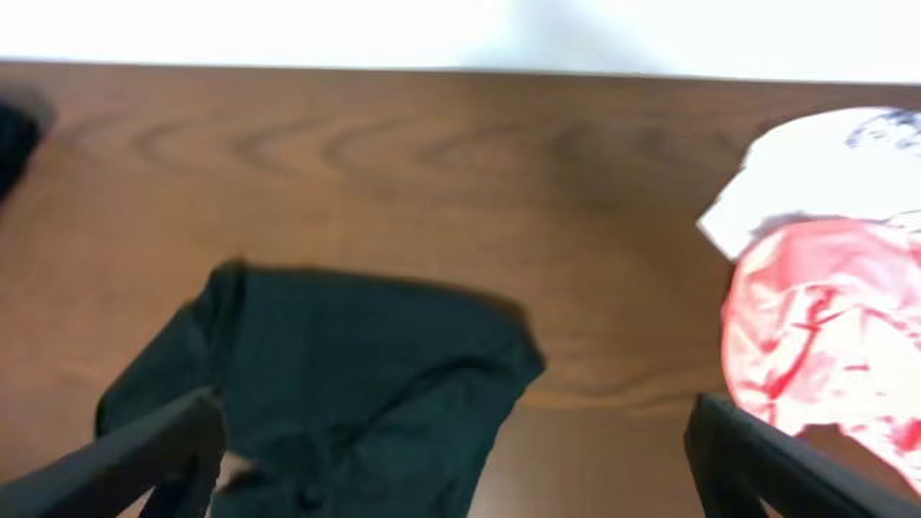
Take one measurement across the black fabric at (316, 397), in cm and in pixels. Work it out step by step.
Physical size ~ 36.3 cm
Edge pixels: (115, 382), (507, 413)
Apparent size = sqrt((507 - 115)**2 + (413 - 382)**2) = 393 px
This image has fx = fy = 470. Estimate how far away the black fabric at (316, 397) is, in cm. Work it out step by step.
Depth = focal length * physical size / apparent size = 470 * 36.3 / 393 = 43.4 cm
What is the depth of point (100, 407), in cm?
42.6
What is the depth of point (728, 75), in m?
0.495
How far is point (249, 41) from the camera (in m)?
0.483
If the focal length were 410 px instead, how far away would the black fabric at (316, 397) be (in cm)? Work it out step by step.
Depth = focal length * physical size / apparent size = 410 * 36.3 / 393 = 37.9 cm
